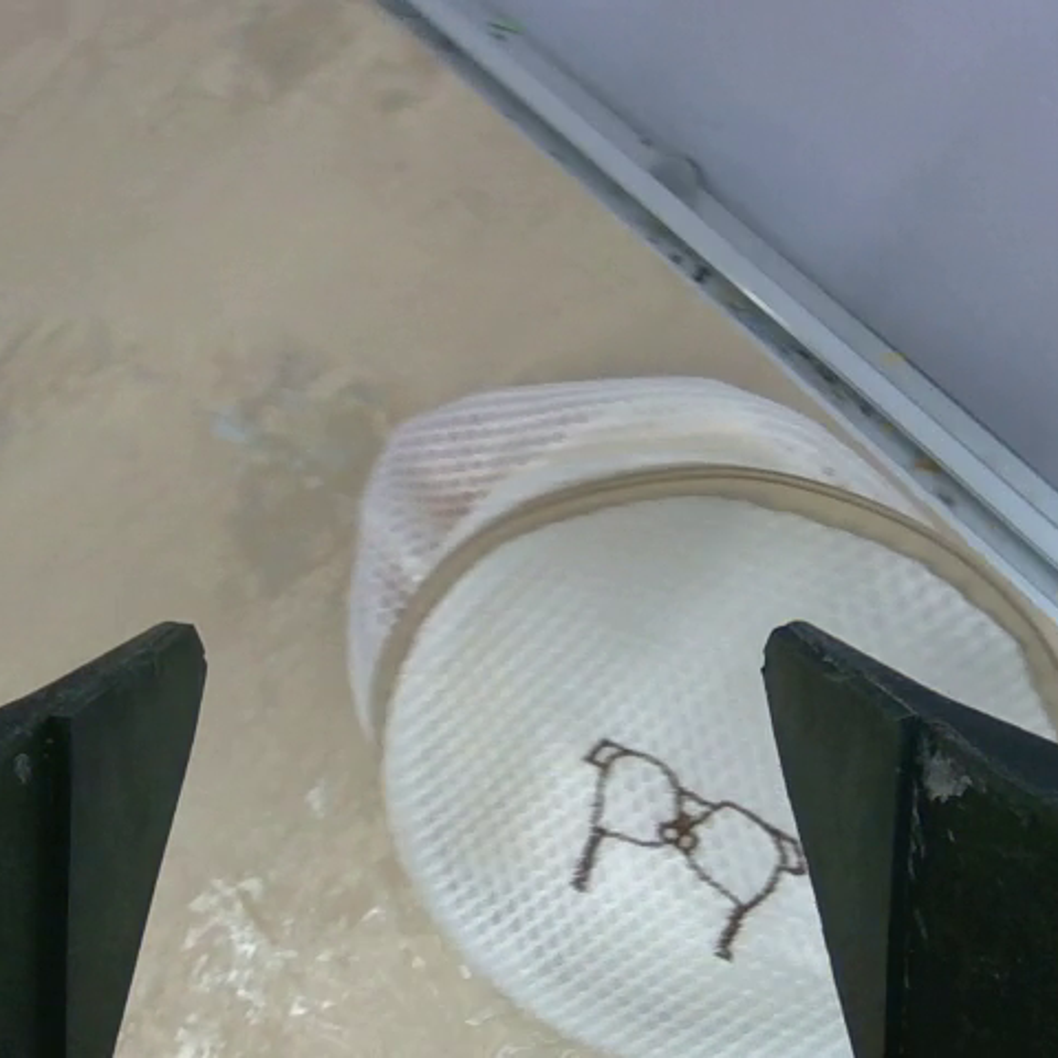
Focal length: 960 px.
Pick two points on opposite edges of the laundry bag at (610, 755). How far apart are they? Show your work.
True size ≈ 15.5 cm
Endpoints: (461, 948), (849, 449)
Size in pixels = √((849 - 461)² + (948 - 449)²) = 632 px
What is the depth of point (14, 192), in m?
0.392
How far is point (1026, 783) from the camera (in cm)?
8.4
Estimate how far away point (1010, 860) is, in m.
0.081
